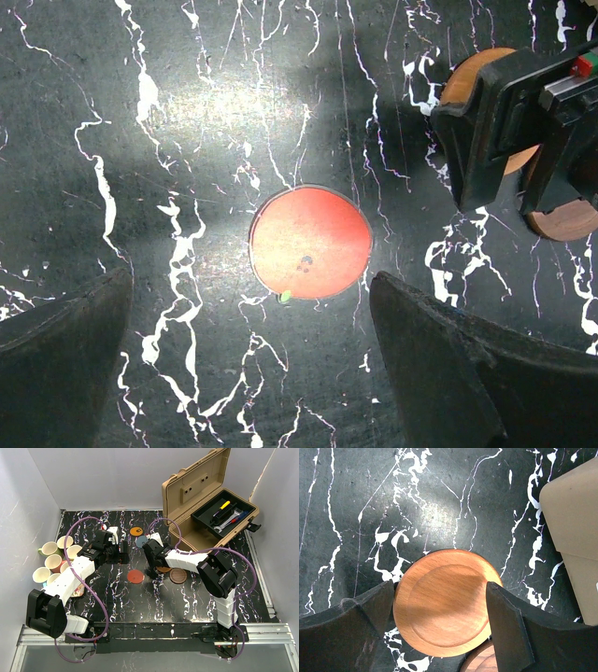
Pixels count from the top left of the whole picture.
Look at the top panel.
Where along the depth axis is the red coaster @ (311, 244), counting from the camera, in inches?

roughly 11.0in

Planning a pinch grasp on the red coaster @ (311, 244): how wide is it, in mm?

roughly 89mm

